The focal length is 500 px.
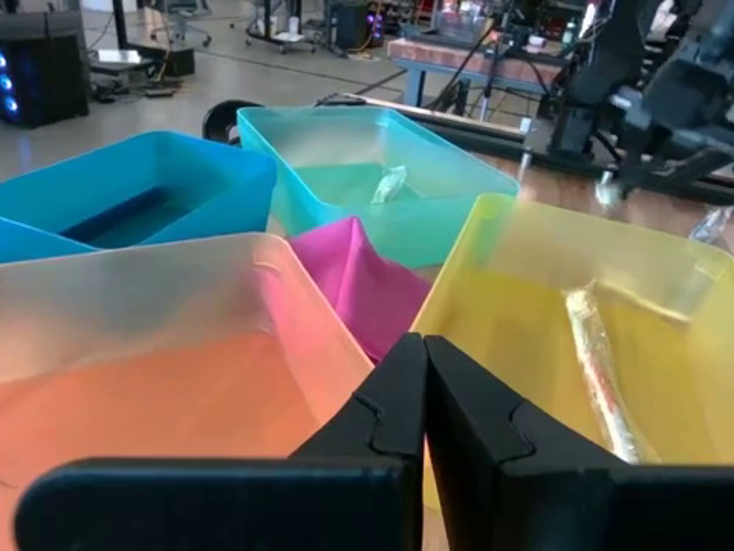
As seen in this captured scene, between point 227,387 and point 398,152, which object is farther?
point 398,152

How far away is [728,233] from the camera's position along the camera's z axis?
2.165 feet

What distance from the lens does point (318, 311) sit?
11.20 inches

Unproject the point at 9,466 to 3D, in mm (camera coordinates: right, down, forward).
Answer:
(-182, 97, 251)

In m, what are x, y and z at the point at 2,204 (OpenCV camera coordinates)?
(-0.266, -0.052, 0.362)

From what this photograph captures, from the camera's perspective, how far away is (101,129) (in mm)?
3034

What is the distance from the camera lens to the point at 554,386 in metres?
0.343

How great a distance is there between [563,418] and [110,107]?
3.828 m

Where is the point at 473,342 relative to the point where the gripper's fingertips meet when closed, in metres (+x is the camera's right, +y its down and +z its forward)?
(0.069, 0.031, 0.266)

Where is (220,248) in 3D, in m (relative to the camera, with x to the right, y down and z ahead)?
(-0.095, -0.017, 0.324)

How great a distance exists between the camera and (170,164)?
20.18 inches

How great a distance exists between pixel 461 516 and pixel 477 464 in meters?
0.014

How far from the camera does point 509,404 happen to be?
0.234 ft

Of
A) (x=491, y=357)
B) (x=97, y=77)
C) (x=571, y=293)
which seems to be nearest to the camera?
(x=491, y=357)

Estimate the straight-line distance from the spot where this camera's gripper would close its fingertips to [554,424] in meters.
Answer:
0.045

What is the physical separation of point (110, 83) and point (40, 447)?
4.057 meters

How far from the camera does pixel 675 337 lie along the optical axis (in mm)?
415

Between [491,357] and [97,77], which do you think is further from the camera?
[97,77]

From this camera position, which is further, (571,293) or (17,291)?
(571,293)

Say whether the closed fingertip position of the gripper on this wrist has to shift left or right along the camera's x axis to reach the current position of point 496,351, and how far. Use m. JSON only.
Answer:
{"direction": "right", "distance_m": 0.085}

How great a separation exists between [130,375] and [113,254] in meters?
0.077

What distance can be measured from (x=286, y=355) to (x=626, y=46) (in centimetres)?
56.4

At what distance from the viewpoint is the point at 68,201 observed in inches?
16.51

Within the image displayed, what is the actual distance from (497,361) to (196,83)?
13.648ft

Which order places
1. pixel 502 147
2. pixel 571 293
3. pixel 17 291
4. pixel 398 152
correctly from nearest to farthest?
pixel 17 291 → pixel 571 293 → pixel 398 152 → pixel 502 147

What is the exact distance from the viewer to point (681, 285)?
1.410 ft

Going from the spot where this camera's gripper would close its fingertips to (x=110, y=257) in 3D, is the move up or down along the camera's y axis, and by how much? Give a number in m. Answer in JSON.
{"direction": "up", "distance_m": 0.030}
